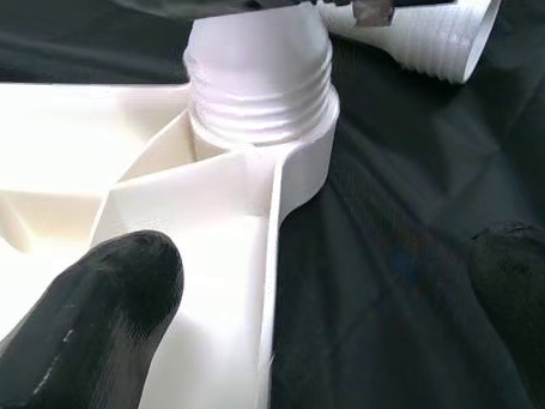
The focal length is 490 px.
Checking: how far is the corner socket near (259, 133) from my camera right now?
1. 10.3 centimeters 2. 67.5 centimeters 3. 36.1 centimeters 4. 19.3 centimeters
4
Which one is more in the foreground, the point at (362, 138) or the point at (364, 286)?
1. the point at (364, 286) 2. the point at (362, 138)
1
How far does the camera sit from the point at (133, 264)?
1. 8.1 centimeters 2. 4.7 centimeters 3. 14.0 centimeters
1
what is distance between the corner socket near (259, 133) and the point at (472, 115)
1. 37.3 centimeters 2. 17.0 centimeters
2
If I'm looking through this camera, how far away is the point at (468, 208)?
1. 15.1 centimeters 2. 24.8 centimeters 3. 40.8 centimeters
2
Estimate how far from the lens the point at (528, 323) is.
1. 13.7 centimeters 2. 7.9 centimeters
2
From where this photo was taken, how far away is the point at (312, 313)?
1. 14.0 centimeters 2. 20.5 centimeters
2
